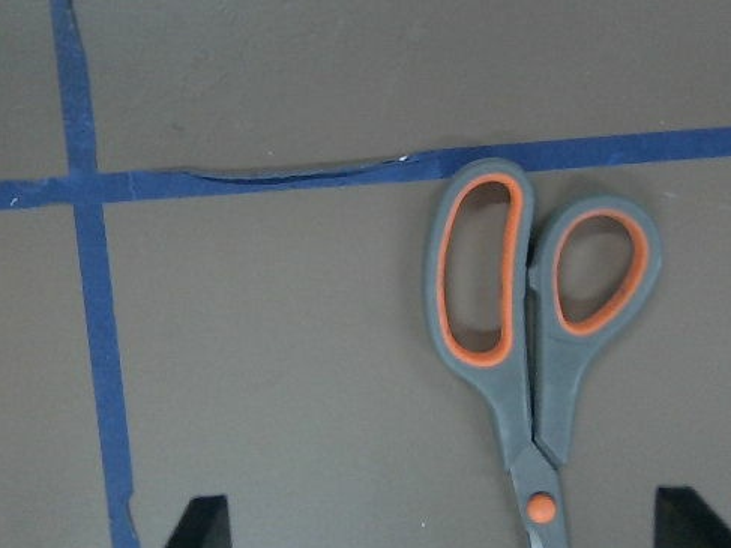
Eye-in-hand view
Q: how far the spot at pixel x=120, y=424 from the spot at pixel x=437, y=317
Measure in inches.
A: The segment joining the spot at pixel x=120, y=424 and the spot at pixel x=437, y=317 has a length of 4.6 in.
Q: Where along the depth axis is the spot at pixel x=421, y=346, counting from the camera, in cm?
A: Looking through the camera, the spot at pixel x=421, y=346 is about 24.3 cm away.
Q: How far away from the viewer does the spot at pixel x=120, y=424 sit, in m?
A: The spot at pixel x=120, y=424 has a depth from the camera of 0.246 m.
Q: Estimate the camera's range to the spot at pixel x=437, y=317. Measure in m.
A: The estimated depth of the spot at pixel x=437, y=317 from the camera is 0.236 m.
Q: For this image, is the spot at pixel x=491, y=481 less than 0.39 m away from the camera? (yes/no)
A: Yes
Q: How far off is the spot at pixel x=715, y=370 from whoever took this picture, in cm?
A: The depth of the spot at pixel x=715, y=370 is 24.3 cm.
